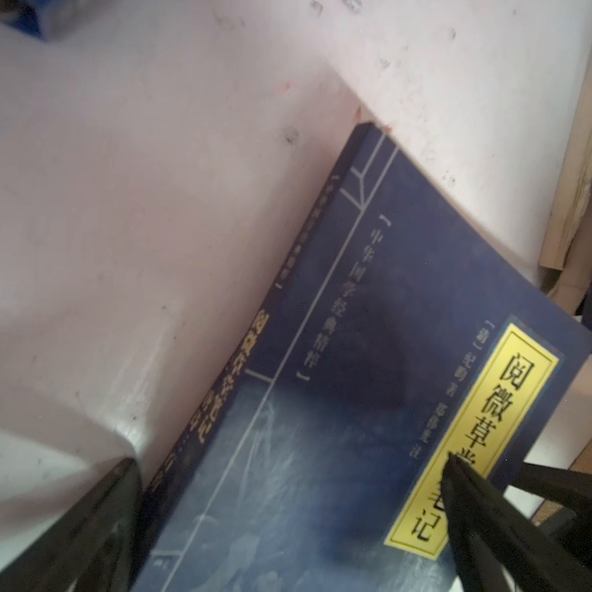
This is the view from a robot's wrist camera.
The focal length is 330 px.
<question>So how far away from us is the navy softcover book at (407, 356) in this picture? Round it. Answer in a sentence.</question>
<answer>The estimated depth of the navy softcover book at (407, 356) from the camera is 0.10 m.</answer>
<question>In this picture, the navy softcover book at (407, 356) is left of the gripper or right? Answer in a sentence.</question>
<answer>For alignment with the navy softcover book at (407, 356), the direction of travel is right.</answer>
